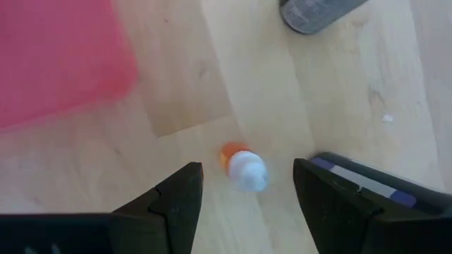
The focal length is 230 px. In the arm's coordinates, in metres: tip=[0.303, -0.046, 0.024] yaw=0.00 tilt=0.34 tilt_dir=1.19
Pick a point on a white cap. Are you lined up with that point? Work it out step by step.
White cap: at (251, 183)
Where the gripper would land: (238, 157)
Offset right in the picture ≈ 0.004 m
Offset up in the picture ≈ -0.011 m
Picture right, in the arm's axes = (cos(yaw), sin(yaw)) = (cos(0.00), sin(0.00)) = (1.000, 0.000)
Picture up, in the arm's axes = (-sin(yaw), cos(yaw)) = (0.000, 1.000)
Move = offset right × picture right + offset up × picture up = 0.004 × (1.000, 0.000) + (-0.011) × (0.000, 1.000) = (0.004, -0.011) m
Target = tip + move = (0.303, -0.046) + (0.004, -0.011) = (0.307, -0.057) m
Distance to move = √(0.004² + (-0.011)²) = 0.012 m
Lined up (within 0.02 m)? 0.012 < 0.02, so yes
